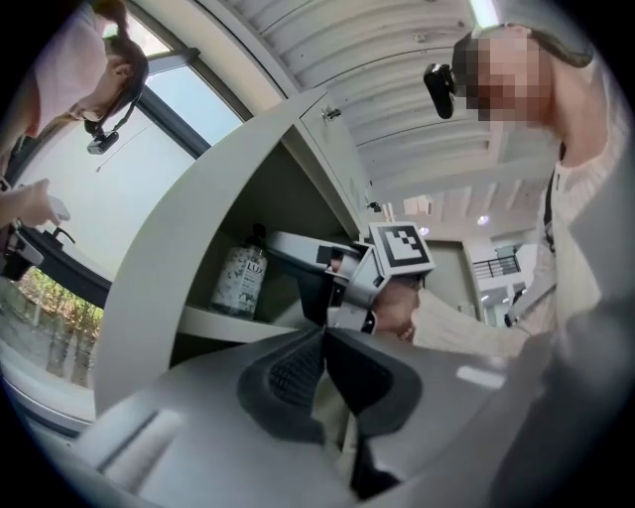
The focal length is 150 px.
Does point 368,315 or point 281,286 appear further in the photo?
point 281,286

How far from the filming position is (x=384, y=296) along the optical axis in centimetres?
15.3

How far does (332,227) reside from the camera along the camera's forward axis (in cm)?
35.2

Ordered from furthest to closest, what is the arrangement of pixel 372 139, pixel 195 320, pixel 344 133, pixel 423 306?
pixel 372 139
pixel 344 133
pixel 423 306
pixel 195 320

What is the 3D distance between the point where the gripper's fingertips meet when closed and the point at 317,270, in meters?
0.06

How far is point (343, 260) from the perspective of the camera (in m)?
0.15

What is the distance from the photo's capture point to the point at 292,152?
173 mm

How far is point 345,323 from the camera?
144 millimetres

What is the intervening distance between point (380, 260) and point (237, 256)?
200mm

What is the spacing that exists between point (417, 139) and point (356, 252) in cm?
177.1

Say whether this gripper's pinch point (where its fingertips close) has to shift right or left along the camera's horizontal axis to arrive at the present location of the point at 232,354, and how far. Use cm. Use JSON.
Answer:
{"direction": "left", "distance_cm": 5.1}

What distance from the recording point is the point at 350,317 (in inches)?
5.70

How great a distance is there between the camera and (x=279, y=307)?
0.36 meters

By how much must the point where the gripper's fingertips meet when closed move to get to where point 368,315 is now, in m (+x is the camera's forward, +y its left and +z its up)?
(0.040, -0.045, -0.012)

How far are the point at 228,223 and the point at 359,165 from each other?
48.7cm

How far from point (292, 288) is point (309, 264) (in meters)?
0.25

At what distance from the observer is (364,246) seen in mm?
152

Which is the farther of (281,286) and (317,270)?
(281,286)

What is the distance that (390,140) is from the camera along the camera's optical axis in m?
1.21

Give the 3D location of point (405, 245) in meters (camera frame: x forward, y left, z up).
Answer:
(0.150, -0.094, 0.009)

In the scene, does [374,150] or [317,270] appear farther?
[374,150]

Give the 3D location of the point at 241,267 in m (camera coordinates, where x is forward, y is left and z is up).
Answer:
(0.206, 0.114, -0.020)

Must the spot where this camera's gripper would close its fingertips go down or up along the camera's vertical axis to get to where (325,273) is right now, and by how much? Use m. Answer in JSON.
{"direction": "up", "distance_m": 0.034}

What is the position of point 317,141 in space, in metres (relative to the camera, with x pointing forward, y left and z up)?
(0.198, 0.001, 0.174)

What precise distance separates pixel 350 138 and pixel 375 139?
115.9 centimetres

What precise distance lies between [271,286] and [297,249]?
0.30m

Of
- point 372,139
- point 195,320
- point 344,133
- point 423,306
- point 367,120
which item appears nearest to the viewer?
point 195,320
